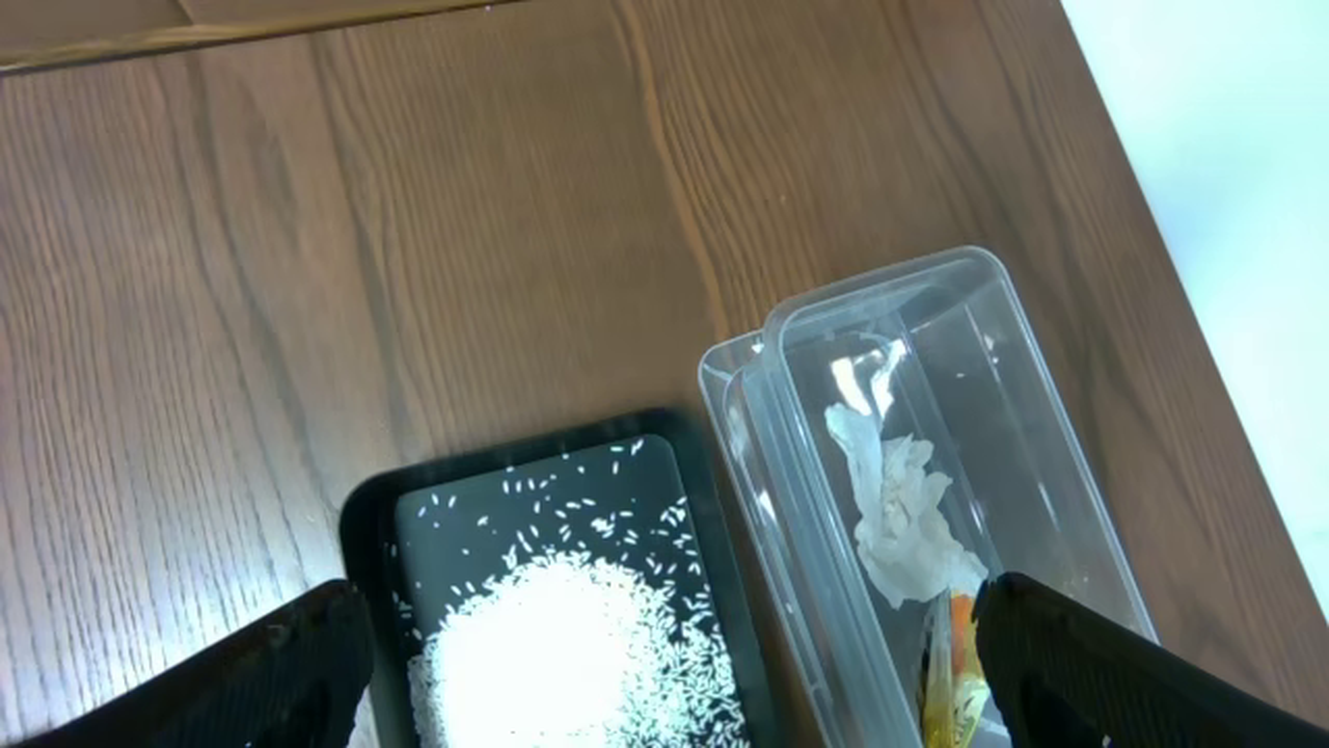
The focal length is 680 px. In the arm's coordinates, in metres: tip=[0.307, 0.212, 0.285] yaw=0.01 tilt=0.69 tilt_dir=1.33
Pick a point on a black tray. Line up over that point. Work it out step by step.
Black tray: pixel (385, 541)
Going straight down, the gripper lands at: (558, 539)
Error right in the image ≈ -0.093 m
Error up in the image ≈ -0.002 m
Image right, in the arm's axes = (cos(yaw), sin(yaw)) = (cos(0.01), sin(0.01)) = (1.000, 0.010)
Image up, in the arm's axes = (-sin(yaw), cos(yaw)) = (-0.010, 1.000)
Move = error right × image right + error up × image up = -0.093 × (1.000, 0.010) + (-0.002) × (-0.010, 1.000) = (-0.093, -0.003) m
Goal = tip + move = (0.307, 0.212) + (-0.093, -0.003) = (0.214, 0.209) m
Length of the move = √((-0.093)² + (-0.003)²) = 0.093 m
Lined up already (within 0.02 m)? 0.093 ≥ 0.02, so no
